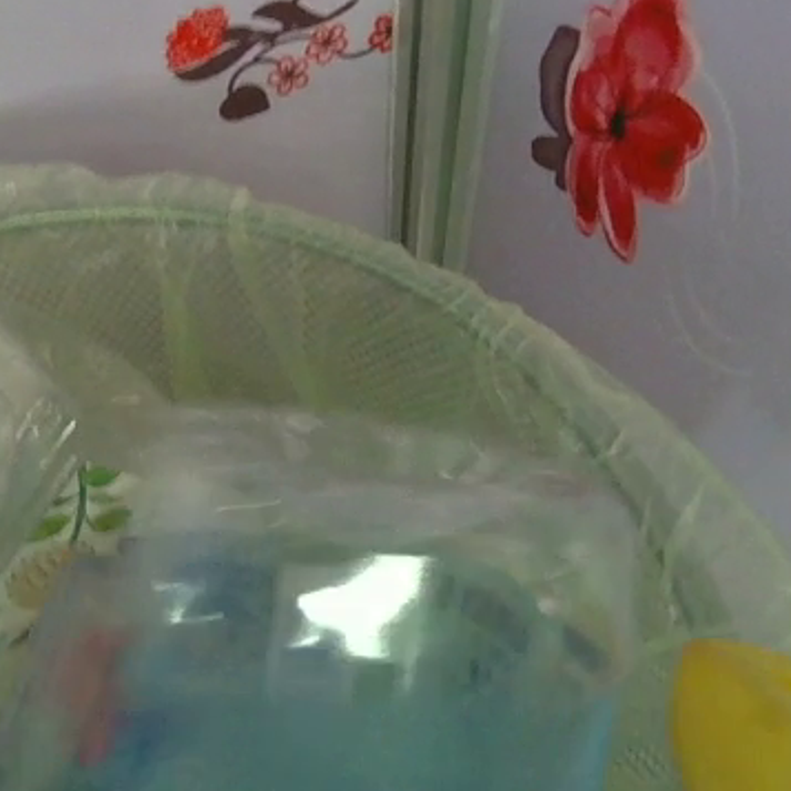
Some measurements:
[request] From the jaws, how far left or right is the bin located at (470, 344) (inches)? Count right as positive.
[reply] 1.5
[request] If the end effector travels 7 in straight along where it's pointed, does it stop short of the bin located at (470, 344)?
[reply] No
